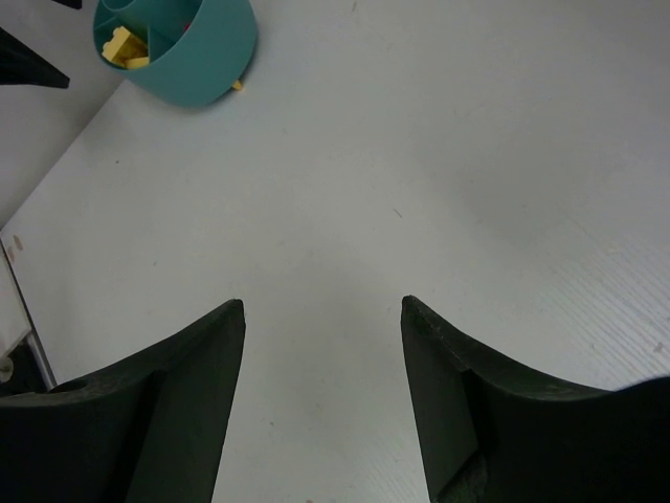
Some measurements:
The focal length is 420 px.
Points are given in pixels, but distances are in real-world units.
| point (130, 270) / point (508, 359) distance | 464 mm |
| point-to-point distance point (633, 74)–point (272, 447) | 412 mm |
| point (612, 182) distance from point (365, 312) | 208 mm |
